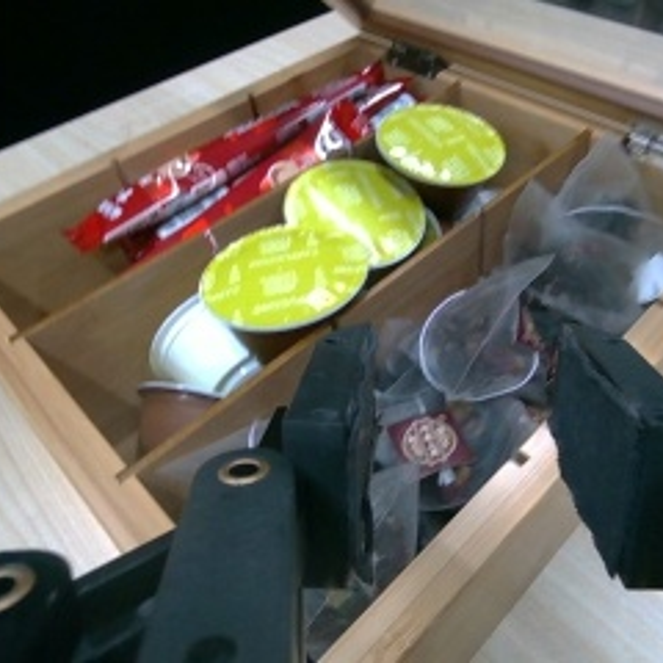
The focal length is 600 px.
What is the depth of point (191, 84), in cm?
45.2
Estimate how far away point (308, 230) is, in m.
0.205
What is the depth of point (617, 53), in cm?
20.6
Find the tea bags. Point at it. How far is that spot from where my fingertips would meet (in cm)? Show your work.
Where the fingertips would meet: pixel (460, 365), depth ≈ 11.2 cm
Tea bags: pixel (479, 343), depth ≈ 17.5 cm
Forward = object depth - fingertip depth = 17.5 - 11.2 = 6.3 cm
Right of the fingertips ≈ 1.0 cm
Down from the fingertips ≈ -0.3 cm
Straight-line distance = √(forward² + right² + down²) = √(6.3² + 1.0² + (-0.3)²) = 6.4 cm
